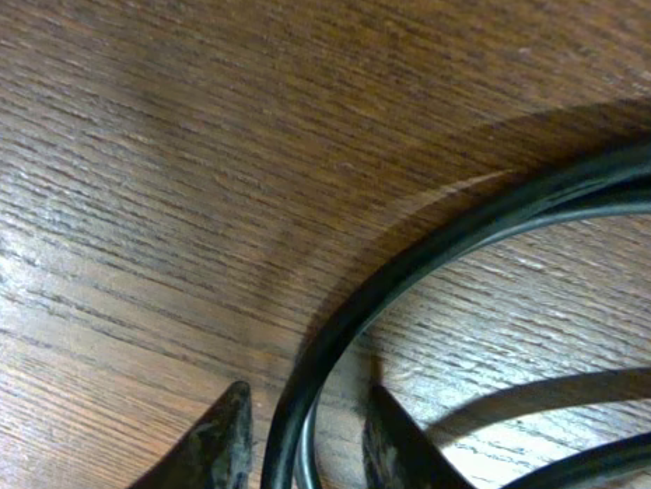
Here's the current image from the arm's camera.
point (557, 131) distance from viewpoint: 75 mm
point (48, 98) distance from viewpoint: 82 mm
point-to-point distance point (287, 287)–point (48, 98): 57 mm
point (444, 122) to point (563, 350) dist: 51 mm
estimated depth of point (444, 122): 77 mm
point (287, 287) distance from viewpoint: 91 mm
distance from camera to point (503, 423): 98 mm
